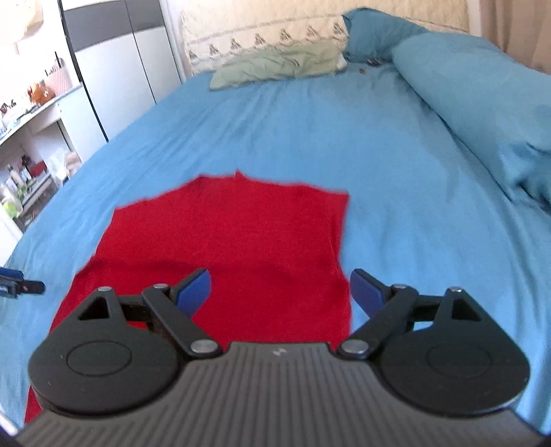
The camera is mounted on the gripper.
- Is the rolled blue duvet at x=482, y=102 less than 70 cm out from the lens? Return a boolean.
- True
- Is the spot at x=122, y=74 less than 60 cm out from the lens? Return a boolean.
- False
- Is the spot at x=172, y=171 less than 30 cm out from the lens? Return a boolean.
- False
